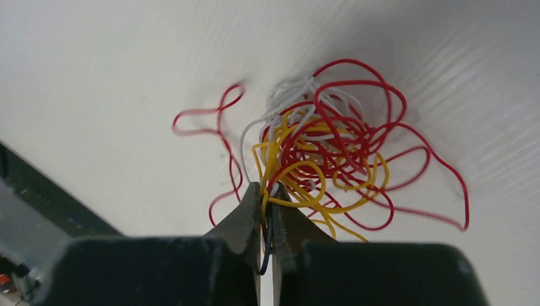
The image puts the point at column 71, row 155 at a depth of 31.0 centimeters.
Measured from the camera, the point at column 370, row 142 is 16.8 centimeters away.
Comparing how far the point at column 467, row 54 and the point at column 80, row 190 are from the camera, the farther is the point at column 80, row 190.
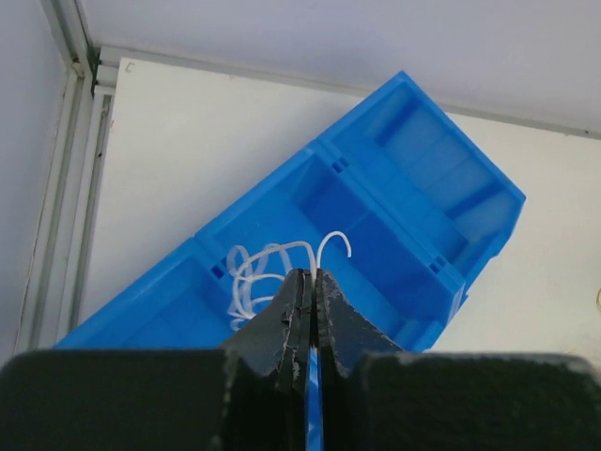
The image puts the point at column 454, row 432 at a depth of 2.9 centimeters.
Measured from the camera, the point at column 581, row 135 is 68.0 centimeters away.
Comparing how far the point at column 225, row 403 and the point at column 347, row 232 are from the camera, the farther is the point at column 347, row 232.
